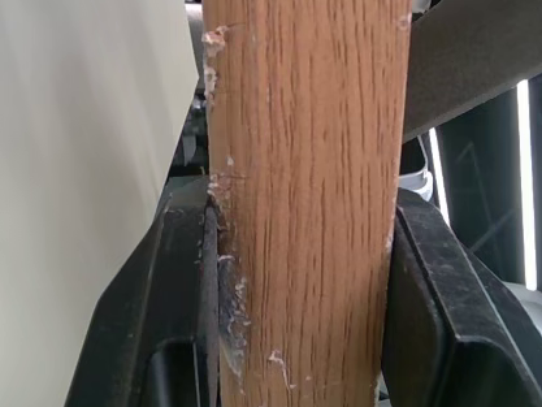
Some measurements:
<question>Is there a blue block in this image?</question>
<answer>no</answer>
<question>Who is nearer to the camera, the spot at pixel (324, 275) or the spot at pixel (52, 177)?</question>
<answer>the spot at pixel (324, 275)</answer>
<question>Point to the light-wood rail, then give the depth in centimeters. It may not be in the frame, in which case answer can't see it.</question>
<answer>(311, 154), 7.1 cm</answer>
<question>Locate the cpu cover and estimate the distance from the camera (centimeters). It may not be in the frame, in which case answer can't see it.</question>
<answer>can't see it</answer>
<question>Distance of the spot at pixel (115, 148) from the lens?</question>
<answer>approximately 31.0 cm</answer>
